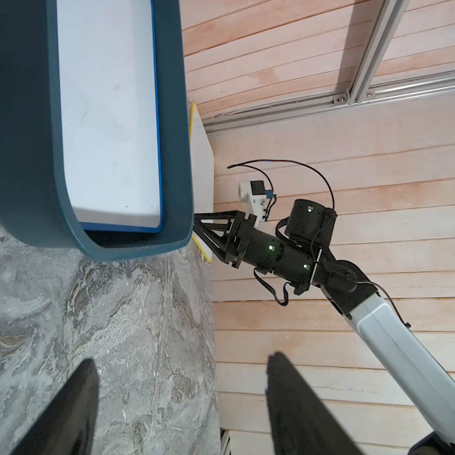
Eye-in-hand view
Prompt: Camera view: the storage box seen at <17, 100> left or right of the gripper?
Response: left

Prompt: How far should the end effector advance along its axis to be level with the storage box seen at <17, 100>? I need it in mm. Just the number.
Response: 114

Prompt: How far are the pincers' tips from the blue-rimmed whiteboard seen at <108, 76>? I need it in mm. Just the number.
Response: 276

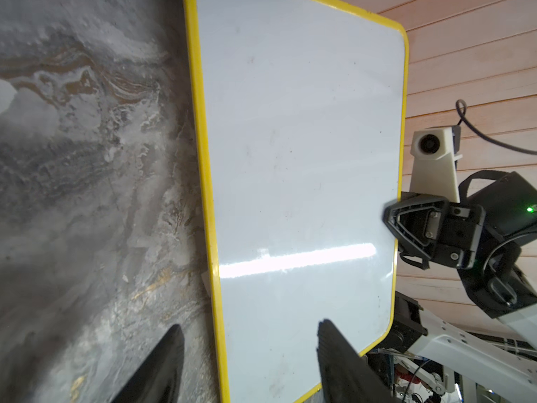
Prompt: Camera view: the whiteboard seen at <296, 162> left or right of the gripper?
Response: right

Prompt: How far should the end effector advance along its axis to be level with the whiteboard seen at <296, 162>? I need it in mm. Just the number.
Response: 83

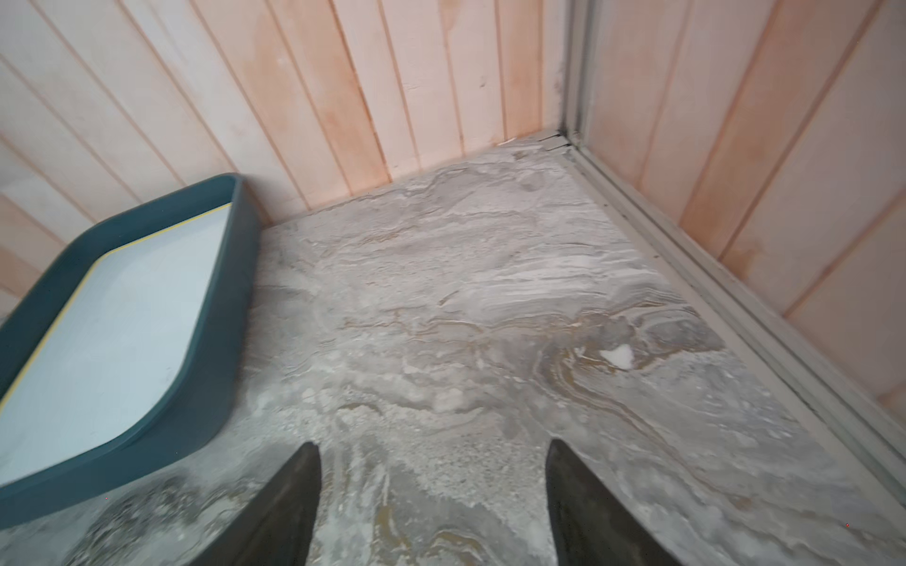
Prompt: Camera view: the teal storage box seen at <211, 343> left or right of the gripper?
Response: left

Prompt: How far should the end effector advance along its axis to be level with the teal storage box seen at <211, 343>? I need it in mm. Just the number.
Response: 154

